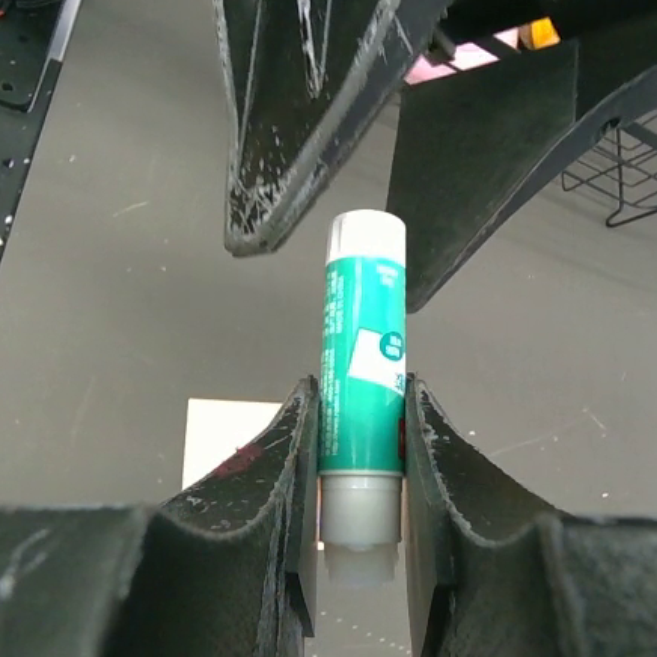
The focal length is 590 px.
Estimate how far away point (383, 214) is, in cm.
13.9
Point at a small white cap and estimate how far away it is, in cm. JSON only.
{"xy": [374, 234], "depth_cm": 13.6}
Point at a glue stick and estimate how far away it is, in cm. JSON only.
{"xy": [363, 312], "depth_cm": 13.0}
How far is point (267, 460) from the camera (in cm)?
9.7
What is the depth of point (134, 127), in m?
0.450
